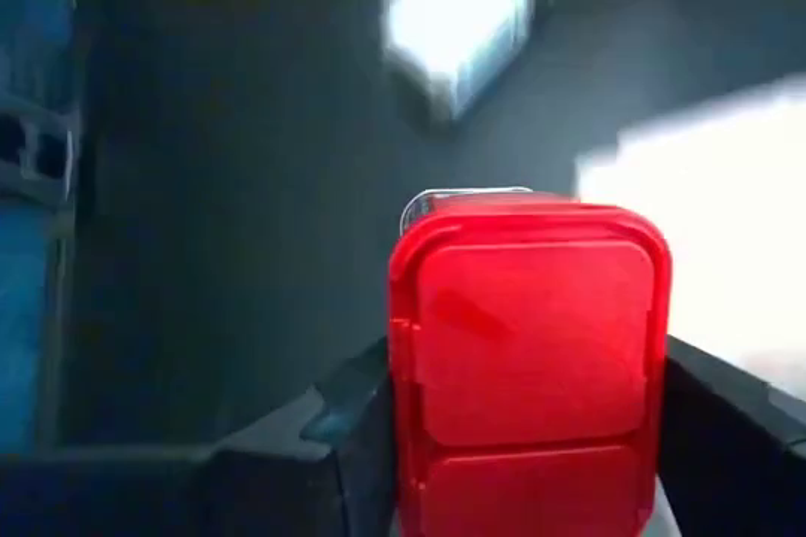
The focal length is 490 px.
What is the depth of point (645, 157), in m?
0.247
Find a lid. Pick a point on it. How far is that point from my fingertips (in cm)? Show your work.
Where the fingertips would meet: at (521, 351), depth ≈ 10.9 cm
Lid: at (529, 224), depth ≈ 7.6 cm
Ahead = object depth − fingertip depth = 7.6 − 10.9 = -3.3 cm
Right of the fingertips ≈ -0.2 cm
Down from the fingertips ≈ -2.5 cm
Distance = √(ahead² + right² + down²) = √((-3.3)² + (-0.2)² + (-2.5)²) = 4.1 cm
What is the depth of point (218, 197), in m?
0.286
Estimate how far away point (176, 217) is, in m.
0.287
